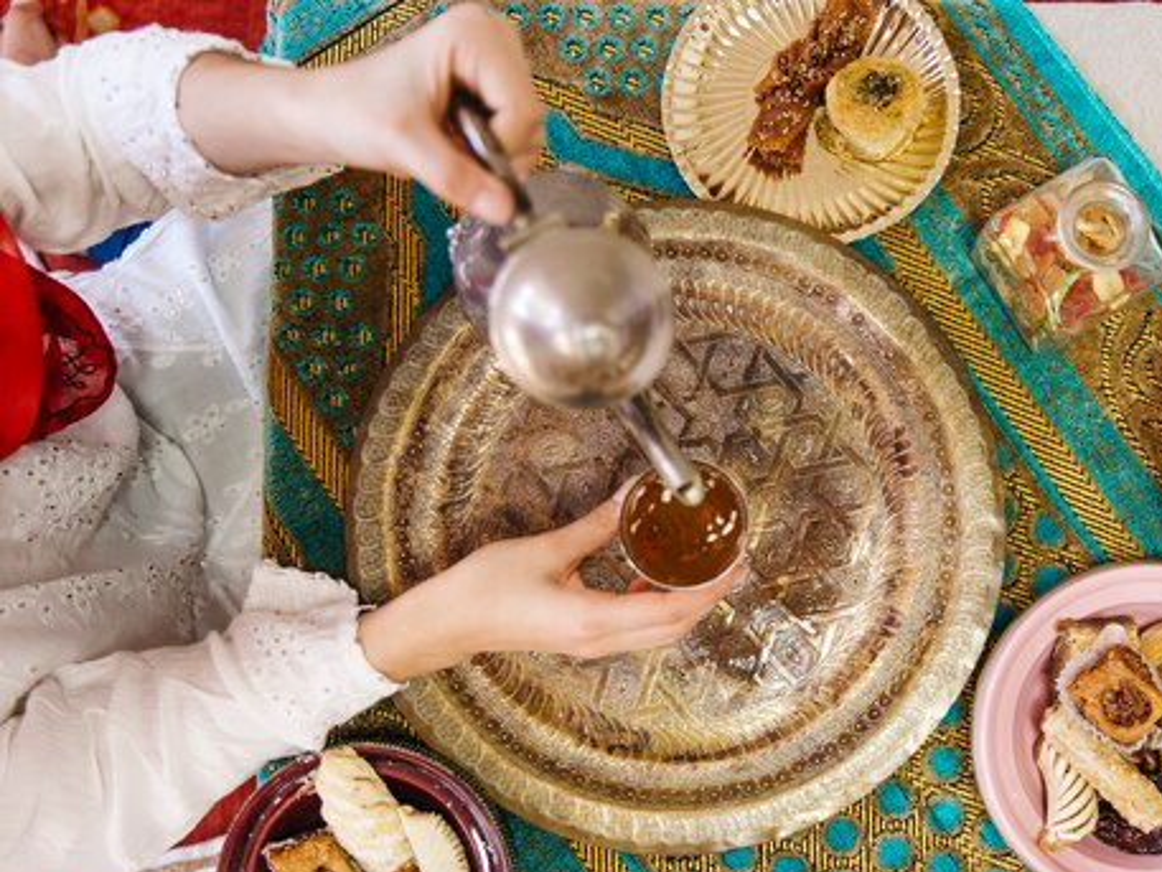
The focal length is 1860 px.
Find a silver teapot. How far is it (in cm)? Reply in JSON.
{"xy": [568, 298], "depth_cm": 86.7}
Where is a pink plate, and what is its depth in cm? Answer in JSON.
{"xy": [1028, 705], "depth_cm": 116.1}
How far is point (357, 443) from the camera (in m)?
1.121
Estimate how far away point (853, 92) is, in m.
1.136
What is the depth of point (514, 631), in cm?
107.4
